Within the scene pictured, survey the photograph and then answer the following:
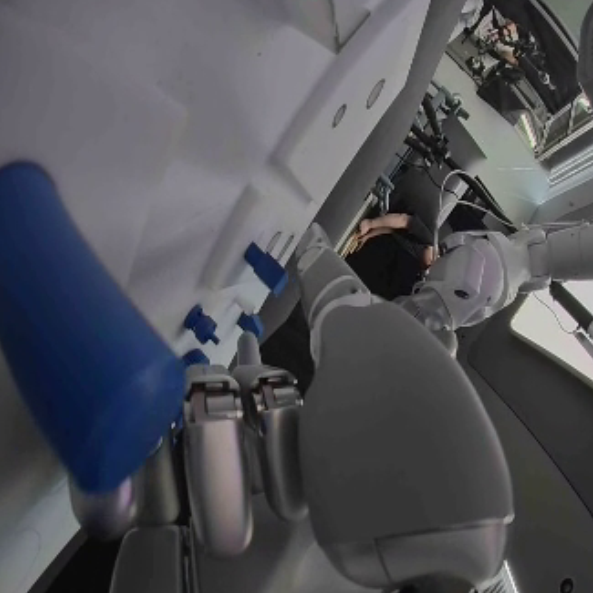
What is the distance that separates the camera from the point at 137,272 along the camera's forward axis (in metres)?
0.080

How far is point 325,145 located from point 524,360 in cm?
240.4

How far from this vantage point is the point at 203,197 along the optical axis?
93 mm

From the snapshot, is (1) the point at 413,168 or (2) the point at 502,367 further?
(2) the point at 502,367

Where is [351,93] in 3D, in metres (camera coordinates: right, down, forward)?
(0.031, -0.099, 0.130)

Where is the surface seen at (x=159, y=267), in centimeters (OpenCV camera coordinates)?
(-5.5, -1.1, 9.1)

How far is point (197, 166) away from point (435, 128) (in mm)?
854

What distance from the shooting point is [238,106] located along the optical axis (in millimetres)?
78

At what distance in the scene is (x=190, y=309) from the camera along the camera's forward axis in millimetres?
139

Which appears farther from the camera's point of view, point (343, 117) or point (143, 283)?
point (343, 117)

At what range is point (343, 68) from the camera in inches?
4.35

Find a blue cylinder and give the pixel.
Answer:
(64,332)

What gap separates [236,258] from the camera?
139 mm

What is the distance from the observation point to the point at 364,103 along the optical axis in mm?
157

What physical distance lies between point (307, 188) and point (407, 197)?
1526mm

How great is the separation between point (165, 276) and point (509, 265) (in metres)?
0.470

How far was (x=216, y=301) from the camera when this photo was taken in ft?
0.556

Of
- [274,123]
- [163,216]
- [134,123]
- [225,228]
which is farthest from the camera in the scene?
[225,228]
